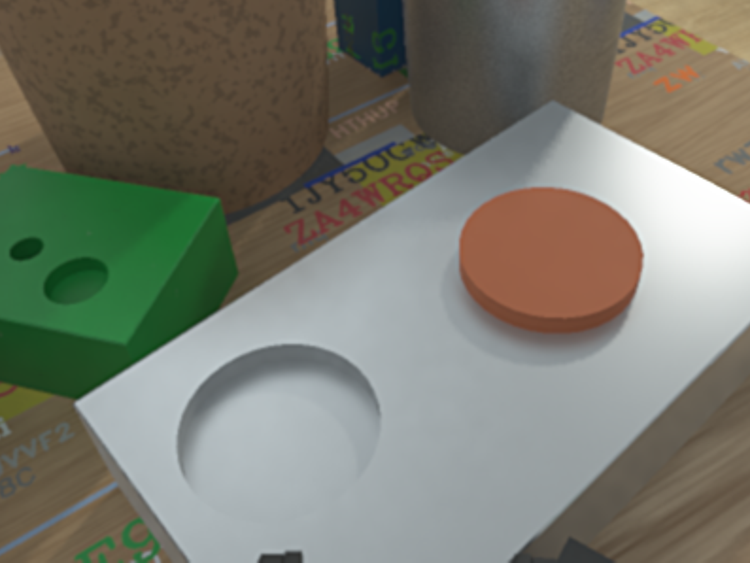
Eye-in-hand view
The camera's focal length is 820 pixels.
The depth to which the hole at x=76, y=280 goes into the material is 0.6 cm.
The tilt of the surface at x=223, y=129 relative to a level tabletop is 87 degrees.
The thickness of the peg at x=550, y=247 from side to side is 4.8 cm.
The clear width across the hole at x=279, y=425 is 4.7 cm.
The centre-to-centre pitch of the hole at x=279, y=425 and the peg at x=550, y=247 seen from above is 8.3 cm.
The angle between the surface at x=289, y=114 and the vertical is 4 degrees.
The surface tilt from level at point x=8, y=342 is 90 degrees.
